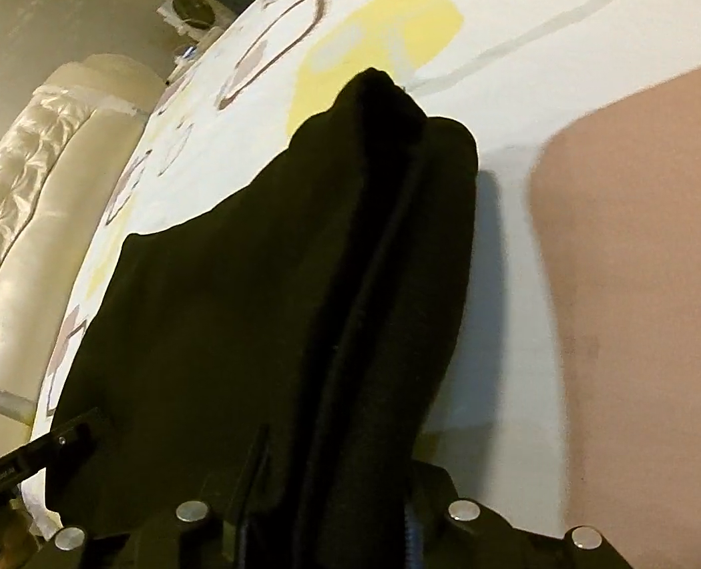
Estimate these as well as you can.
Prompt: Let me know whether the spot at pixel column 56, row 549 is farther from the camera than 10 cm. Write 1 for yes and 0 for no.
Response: 0

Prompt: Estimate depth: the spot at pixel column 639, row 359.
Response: It's 9.2 cm away.

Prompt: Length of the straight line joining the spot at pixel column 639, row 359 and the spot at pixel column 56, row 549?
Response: They're about 14.5 cm apart.

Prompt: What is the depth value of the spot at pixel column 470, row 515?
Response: That's 6.8 cm.

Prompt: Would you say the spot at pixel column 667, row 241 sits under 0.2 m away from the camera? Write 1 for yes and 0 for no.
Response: 1

